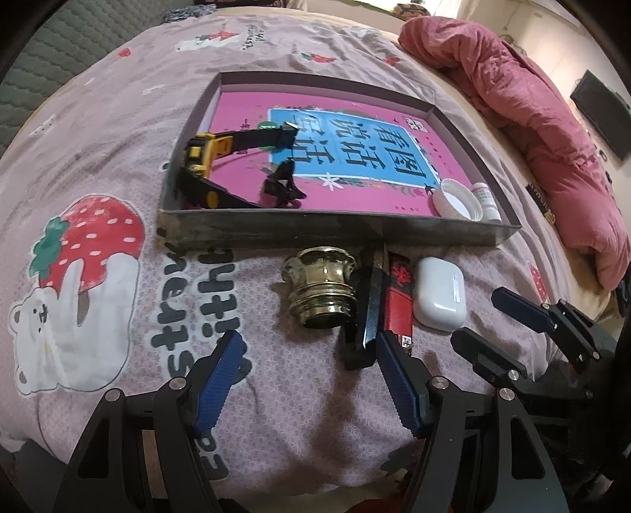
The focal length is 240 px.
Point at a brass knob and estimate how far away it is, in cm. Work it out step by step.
Pixel: (322, 286)
Edges: (318, 328), (319, 246)
Span in the image = √((319 - 318)² + (328 - 246)²) = 82 px
Physical span ≈ 4.5 cm
Depth = focal length · physical span / span in the image = 240 · 4.5 / 82 = 13.2 cm
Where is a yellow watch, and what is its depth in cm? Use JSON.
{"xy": [201, 154], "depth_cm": 11.9}
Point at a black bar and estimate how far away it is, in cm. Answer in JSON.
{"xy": [369, 316], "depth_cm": 13.2}
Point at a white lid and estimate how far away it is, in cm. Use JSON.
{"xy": [458, 197], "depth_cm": 20.0}
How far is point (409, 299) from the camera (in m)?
0.15
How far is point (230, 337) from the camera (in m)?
0.10
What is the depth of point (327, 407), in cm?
12.1
